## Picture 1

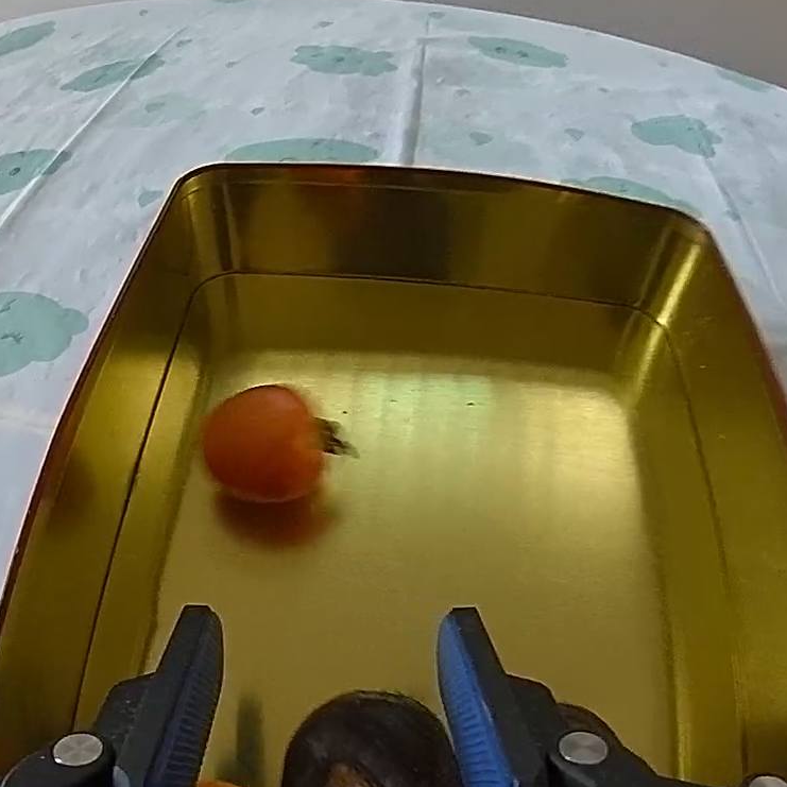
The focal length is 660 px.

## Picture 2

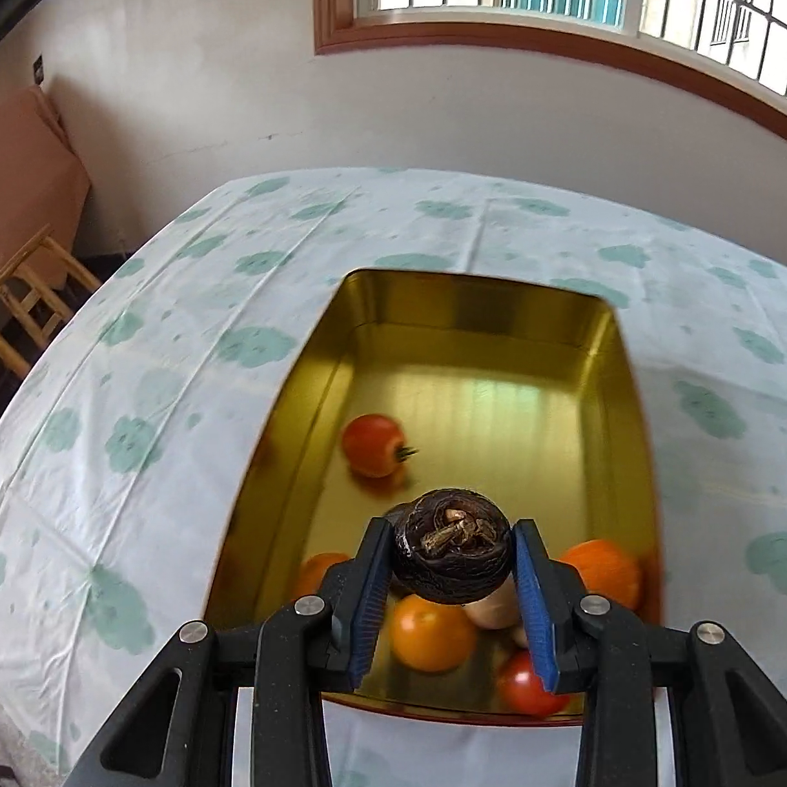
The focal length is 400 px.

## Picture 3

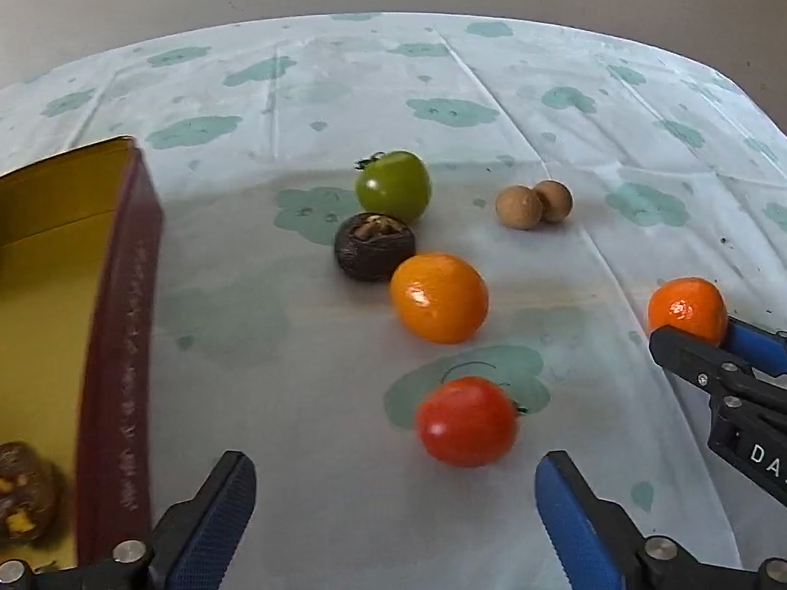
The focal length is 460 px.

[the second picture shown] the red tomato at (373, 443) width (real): 31 mm
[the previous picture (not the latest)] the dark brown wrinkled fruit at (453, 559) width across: 34 mm
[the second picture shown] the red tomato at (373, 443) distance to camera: 189 mm
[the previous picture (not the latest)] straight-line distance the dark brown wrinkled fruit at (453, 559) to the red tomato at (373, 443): 98 mm
